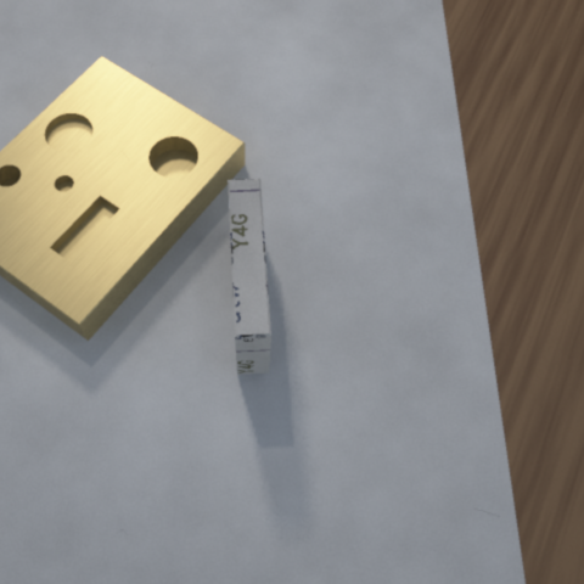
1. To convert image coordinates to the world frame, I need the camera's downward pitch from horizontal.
65°.
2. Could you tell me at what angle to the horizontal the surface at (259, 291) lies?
1°.
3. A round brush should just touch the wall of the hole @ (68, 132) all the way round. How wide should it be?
0.9 inches.
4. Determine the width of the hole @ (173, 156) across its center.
0.9 inches.
